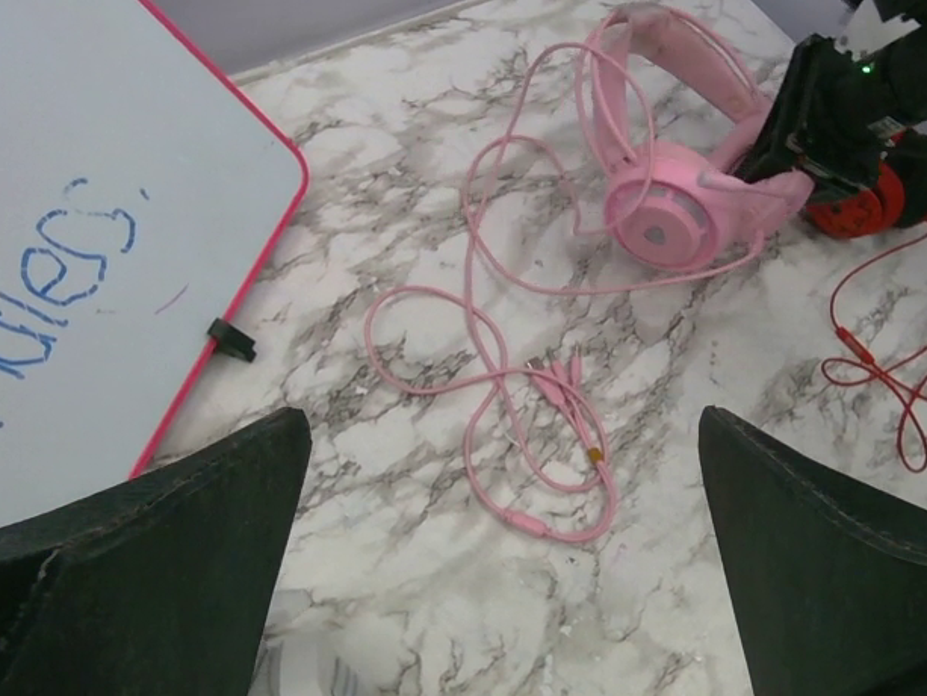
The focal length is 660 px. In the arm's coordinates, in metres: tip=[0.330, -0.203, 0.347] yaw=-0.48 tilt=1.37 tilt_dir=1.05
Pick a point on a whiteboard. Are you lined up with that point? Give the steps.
Whiteboard: pixel (97, 180)
Going straight down, the gripper lands at: (421, 600)
Gap right in the picture ≈ -0.216 m
Gap up in the picture ≈ 0.219 m
Picture right, in the arm's axes = (cos(yaw), sin(yaw)) = (cos(-0.48), sin(-0.48)) = (0.887, -0.462)
Picture up, in the arm's axes = (-sin(yaw), cos(yaw)) = (0.462, 0.887)
Move = gap right × picture right + gap up × picture up = -0.216 × (0.887, -0.462) + 0.219 × (0.462, 0.887) = (-0.090, 0.294) m
New position = tip + move = (0.330, -0.203) + (-0.090, 0.294) = (0.240, 0.091) m
Length of the move = √((-0.090)² + 0.294²) = 0.307 m
Lined up (within 0.02 m)? 0.307 ≥ 0.02, so no
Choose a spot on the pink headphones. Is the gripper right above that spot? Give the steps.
Pink headphones: pixel (685, 211)
Going straight down, the gripper lands at: (421, 600)
Gap right in the picture ≈ 0.165 m
Gap up in the picture ≈ 0.252 m
Picture right, in the arm's axes = (cos(yaw), sin(yaw)) = (cos(-0.48), sin(-0.48)) = (0.887, -0.462)
Picture up, in the arm's axes = (-sin(yaw), cos(yaw)) = (0.462, 0.887)
Move = gap right × picture right + gap up × picture up = 0.165 × (0.887, -0.462) + 0.252 × (0.462, 0.887) = (0.263, 0.147) m
New position = tip + move = (0.330, -0.203) + (0.263, 0.147) = (0.593, -0.056) m
Length of the move = √(0.263² + 0.147²) = 0.301 m
Lined up (within 0.02 m)? 0.301 ≥ 0.02, so no
